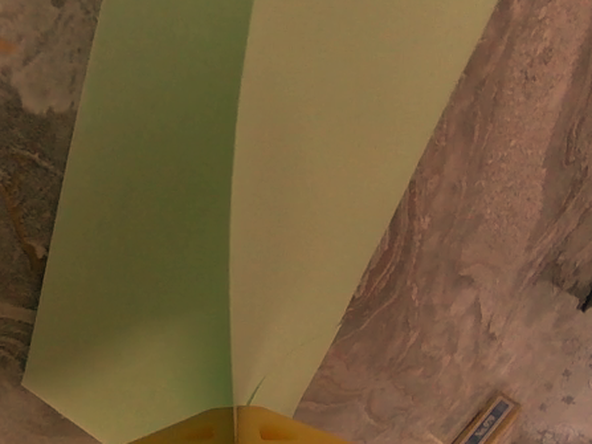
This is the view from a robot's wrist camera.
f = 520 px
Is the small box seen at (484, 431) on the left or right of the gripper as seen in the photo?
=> right
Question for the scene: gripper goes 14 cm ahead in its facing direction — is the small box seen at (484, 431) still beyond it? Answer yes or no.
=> yes
